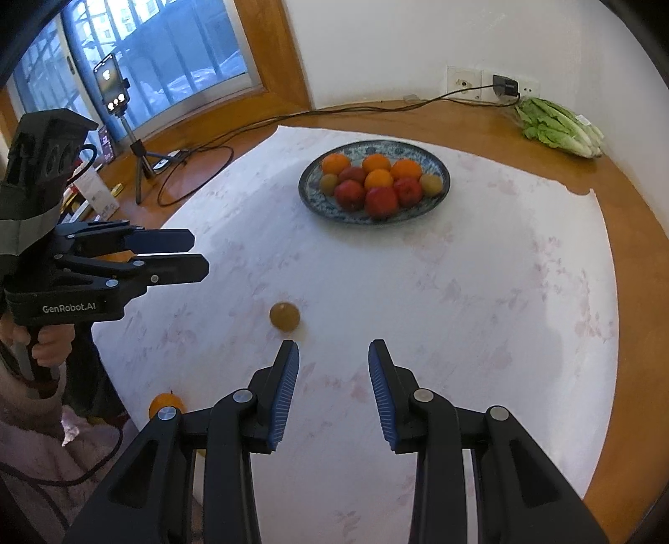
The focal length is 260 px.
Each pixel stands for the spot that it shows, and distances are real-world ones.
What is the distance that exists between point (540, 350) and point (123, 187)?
3.518ft

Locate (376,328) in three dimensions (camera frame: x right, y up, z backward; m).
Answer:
(0.032, -0.036, -0.195)

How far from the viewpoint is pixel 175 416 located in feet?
0.205

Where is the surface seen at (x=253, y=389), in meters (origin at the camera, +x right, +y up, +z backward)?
(-0.029, -0.038, -0.083)

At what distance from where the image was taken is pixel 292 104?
0.502 m

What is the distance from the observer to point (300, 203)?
0.297 m

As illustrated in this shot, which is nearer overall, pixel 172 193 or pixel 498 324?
pixel 498 324

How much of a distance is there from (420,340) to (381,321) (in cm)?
3.4

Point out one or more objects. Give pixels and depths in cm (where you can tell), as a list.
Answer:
- loose orange [166, 403]
- tripod [138, 148]: 41.6 cm
- loose small brown fruit [284, 317]: 19.4 cm
- blue-patterned plate [310, 191]: 28.9 cm

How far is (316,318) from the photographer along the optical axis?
0.209 m

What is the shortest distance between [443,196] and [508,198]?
0.098 meters

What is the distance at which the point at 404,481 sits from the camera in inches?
4.97

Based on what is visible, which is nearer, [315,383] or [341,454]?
[341,454]

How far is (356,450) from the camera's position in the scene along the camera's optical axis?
0.146 meters

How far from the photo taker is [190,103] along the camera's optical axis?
21.50 inches

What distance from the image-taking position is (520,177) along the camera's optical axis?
0.265 m

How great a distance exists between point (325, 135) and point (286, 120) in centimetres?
18.6

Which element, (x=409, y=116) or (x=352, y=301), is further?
(x=409, y=116)
